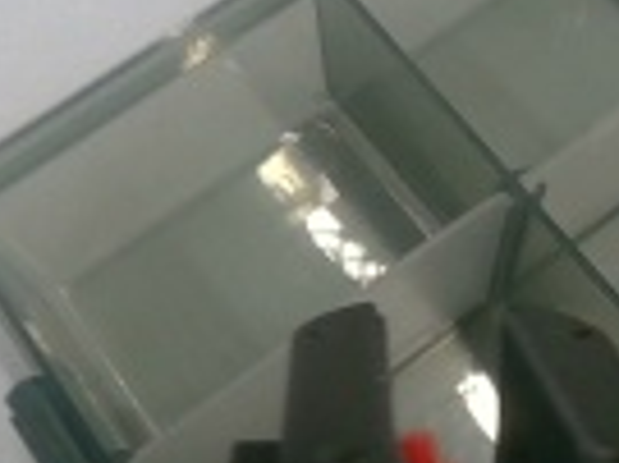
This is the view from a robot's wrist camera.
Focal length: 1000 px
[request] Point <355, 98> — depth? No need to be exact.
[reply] About 0.17 m
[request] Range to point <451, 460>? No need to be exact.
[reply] About 0.16 m
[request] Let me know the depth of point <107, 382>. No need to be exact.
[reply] About 0.17 m
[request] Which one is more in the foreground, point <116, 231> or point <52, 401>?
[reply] Point <52, 401>
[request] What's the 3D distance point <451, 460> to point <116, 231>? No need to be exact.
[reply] About 0.07 m
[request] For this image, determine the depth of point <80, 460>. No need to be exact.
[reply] About 0.13 m
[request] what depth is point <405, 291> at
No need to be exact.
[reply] About 0.13 m
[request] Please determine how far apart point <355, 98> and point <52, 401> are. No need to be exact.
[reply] About 0.07 m
